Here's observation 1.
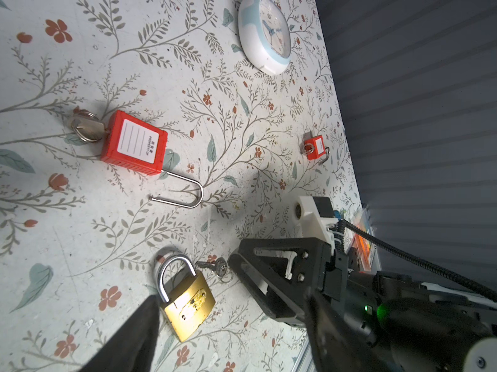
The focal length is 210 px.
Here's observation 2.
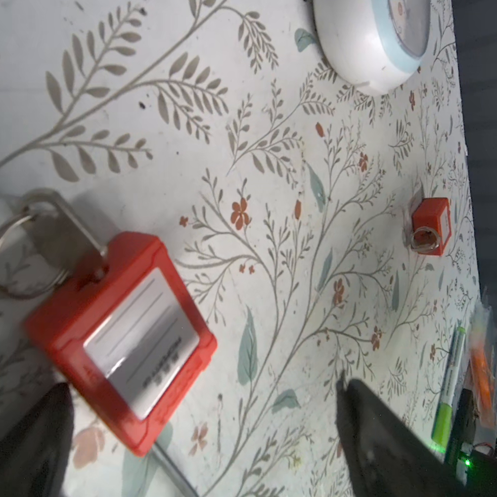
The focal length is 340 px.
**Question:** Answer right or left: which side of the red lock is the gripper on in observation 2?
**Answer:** Right.

